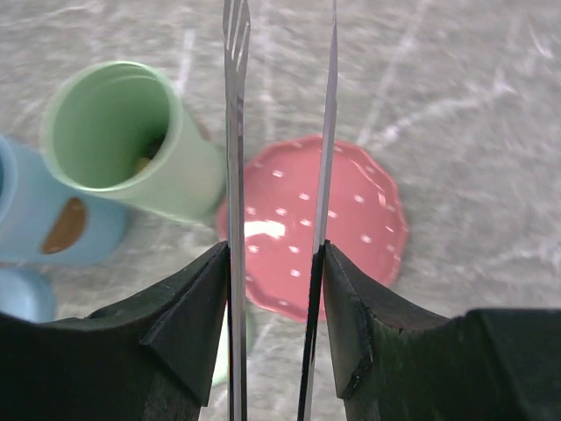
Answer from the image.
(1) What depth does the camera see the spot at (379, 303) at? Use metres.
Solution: about 0.083 m
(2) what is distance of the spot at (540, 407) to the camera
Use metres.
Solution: about 0.028 m
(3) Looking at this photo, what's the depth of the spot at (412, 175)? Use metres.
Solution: about 0.385 m
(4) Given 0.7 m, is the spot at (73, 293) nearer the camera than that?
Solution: yes
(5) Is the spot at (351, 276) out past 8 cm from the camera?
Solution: yes
